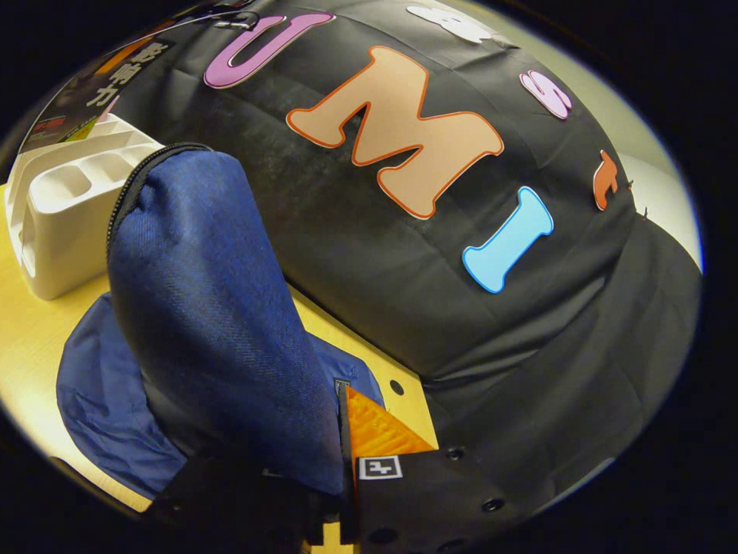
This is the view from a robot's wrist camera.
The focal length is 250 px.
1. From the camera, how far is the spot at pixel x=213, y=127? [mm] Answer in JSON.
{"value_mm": 323}
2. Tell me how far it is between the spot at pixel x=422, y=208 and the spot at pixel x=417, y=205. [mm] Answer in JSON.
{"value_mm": 13}
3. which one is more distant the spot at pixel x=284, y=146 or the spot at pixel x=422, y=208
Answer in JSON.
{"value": "spot at pixel x=422, y=208"}
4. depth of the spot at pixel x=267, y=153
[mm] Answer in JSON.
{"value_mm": 368}
